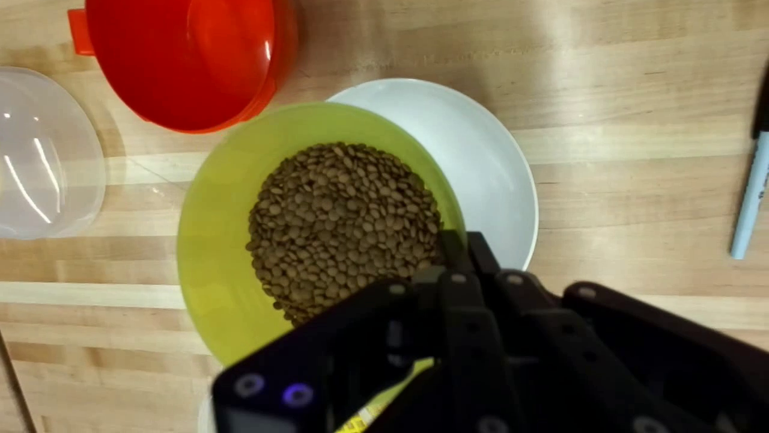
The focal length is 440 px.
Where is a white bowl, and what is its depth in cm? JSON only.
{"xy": [468, 142], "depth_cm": 31.0}
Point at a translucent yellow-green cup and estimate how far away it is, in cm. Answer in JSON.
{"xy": [238, 323], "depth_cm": 20.1}
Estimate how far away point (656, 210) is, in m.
0.32
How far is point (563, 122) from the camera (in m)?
0.32
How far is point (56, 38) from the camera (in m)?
0.39
